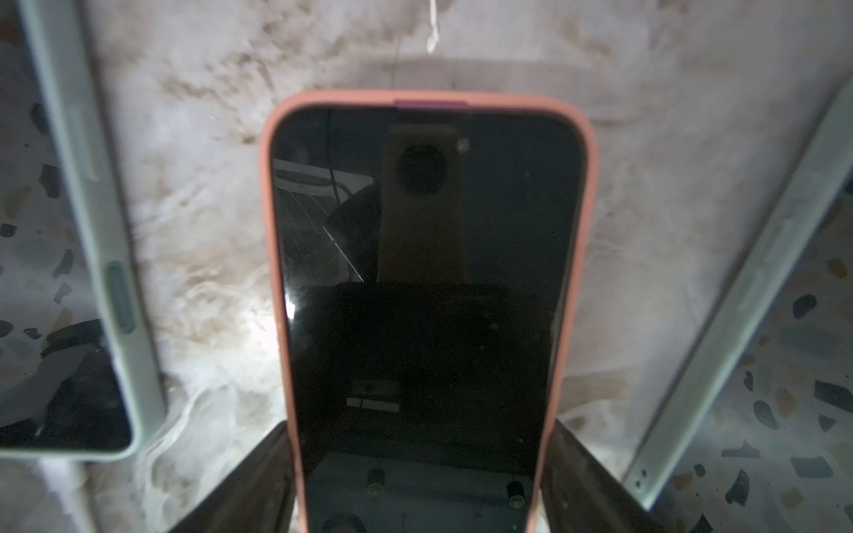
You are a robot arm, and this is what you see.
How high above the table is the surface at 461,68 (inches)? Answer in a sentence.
Its height is 0.0 in.

